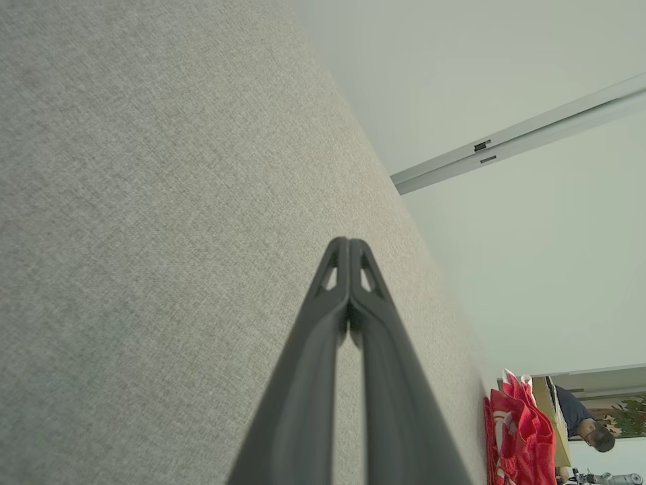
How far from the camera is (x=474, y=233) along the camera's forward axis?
0.841 m

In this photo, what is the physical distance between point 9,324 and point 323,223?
0.614 feet

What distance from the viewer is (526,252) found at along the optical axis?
0.836 meters

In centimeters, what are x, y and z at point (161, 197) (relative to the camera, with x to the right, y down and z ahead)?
(-7.6, -2.1, 15.5)

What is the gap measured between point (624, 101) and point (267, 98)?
2.321ft

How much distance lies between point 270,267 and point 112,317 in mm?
88

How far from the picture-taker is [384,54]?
0.606 metres

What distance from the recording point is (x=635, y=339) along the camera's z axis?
3.065 feet

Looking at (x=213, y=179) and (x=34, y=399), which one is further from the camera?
(x=213, y=179)

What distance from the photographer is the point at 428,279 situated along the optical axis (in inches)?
17.39

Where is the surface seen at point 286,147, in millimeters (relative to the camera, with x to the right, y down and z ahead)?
(-27, -71, 244)

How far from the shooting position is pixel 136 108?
0.154 metres

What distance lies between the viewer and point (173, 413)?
140 mm

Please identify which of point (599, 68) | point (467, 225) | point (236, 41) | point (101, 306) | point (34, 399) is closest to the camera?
point (34, 399)

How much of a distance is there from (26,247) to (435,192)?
2.601 ft

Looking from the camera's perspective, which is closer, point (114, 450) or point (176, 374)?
point (114, 450)

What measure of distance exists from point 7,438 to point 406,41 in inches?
27.36

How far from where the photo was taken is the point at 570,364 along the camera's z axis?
107.4 cm

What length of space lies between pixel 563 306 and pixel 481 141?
1.960 ft

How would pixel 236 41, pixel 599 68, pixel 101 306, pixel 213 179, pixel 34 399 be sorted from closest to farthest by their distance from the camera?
pixel 34 399, pixel 101 306, pixel 213 179, pixel 236 41, pixel 599 68

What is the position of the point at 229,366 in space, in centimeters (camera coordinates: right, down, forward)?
(-4.6, 6.2, 16.5)

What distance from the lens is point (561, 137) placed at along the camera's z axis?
636 mm
